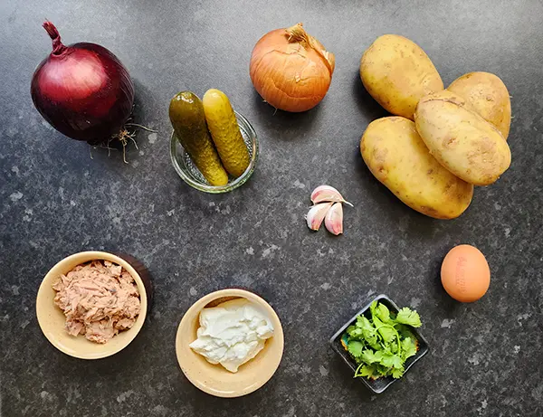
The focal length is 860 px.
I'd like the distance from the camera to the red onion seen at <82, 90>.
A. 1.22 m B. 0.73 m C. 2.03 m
B.

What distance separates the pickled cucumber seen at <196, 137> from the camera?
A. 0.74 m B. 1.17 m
A.

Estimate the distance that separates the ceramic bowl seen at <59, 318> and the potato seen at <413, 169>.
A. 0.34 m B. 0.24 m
A.

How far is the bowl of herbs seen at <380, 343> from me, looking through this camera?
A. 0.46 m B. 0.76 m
B.

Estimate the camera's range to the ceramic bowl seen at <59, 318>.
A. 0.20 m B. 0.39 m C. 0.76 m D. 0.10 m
C.

